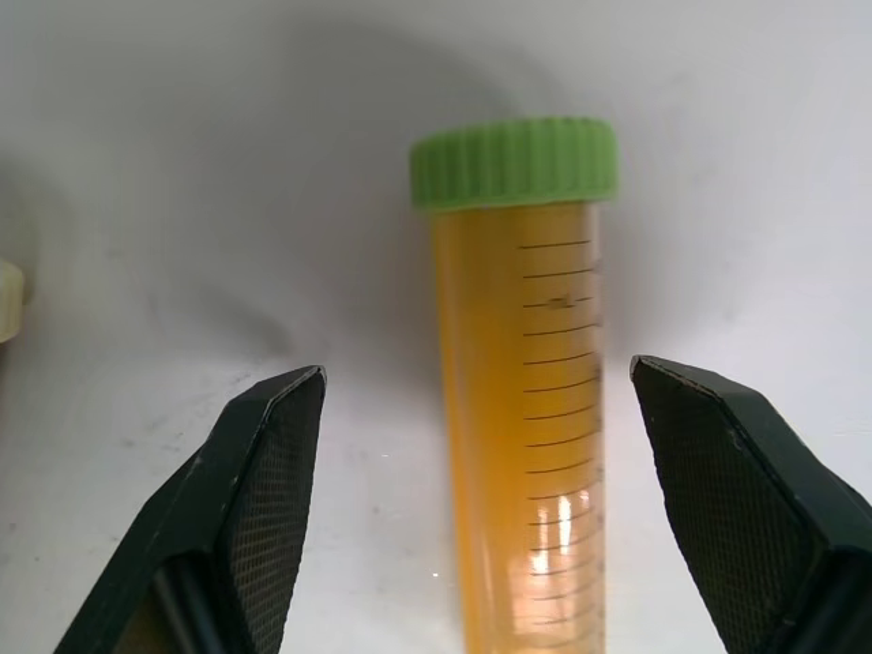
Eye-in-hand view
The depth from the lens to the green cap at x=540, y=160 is 0.079 meters.
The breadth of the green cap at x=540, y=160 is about 0.012 meters.
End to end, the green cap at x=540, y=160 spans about 0.033 meters.
